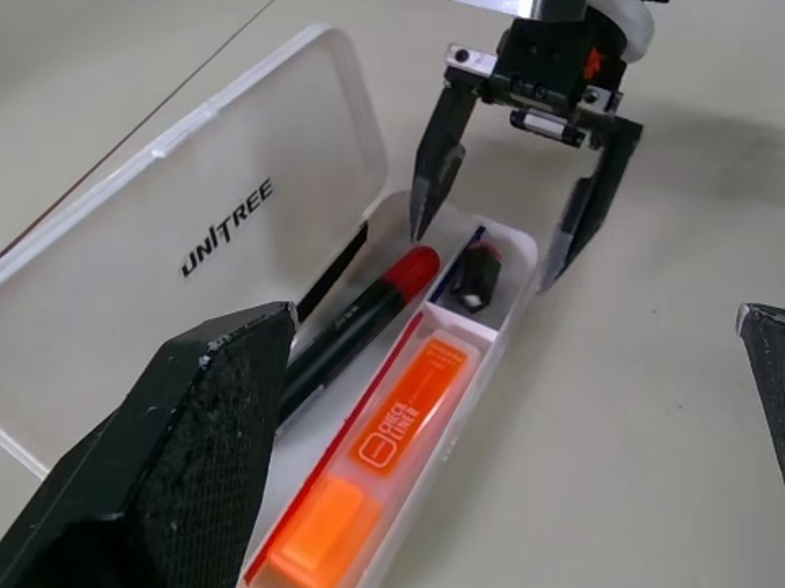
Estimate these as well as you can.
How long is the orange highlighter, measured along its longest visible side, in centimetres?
11.5
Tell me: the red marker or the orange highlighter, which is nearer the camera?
orange highlighter
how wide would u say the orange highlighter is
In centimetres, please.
3.0
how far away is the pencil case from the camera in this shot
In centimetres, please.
22.8
